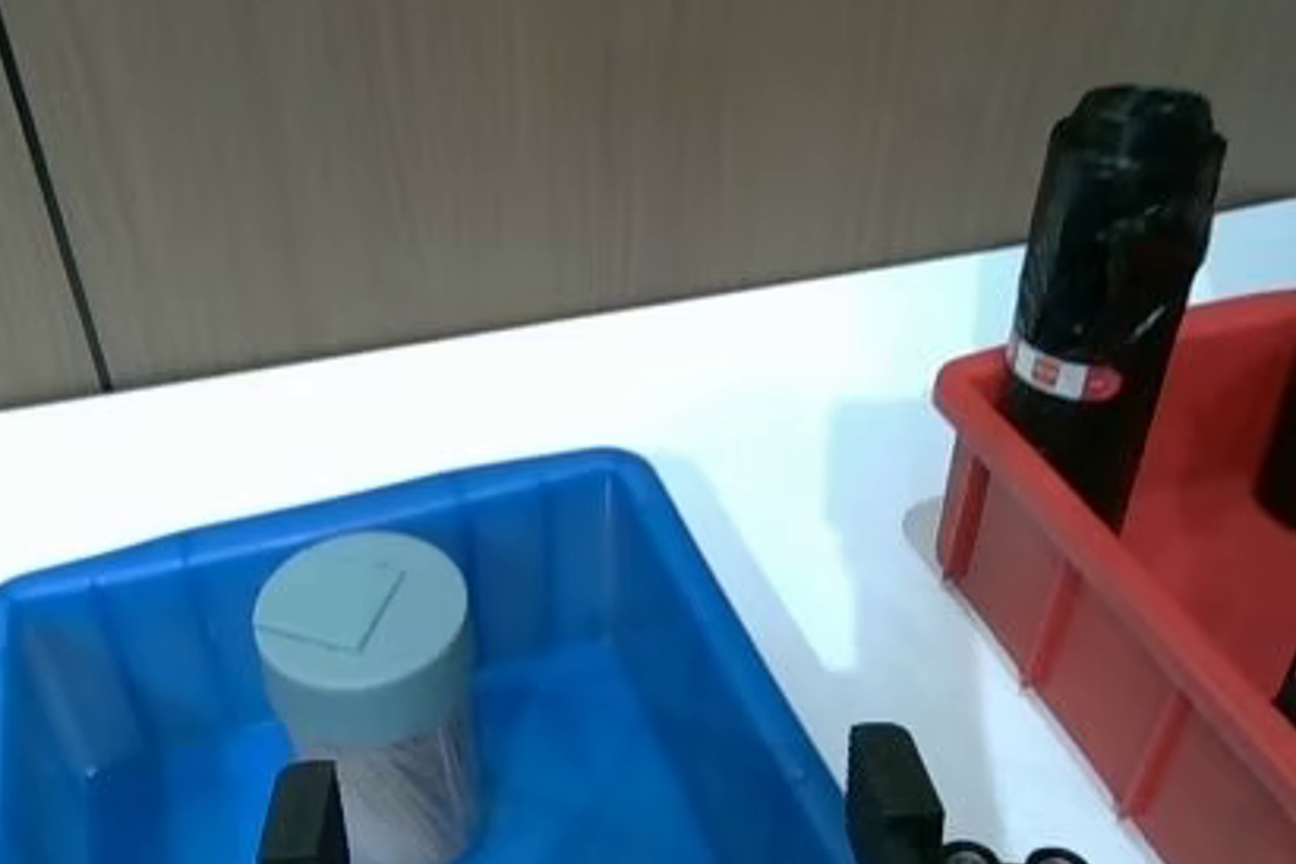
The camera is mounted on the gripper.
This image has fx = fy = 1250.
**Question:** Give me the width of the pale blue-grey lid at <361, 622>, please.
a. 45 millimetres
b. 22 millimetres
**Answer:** a.

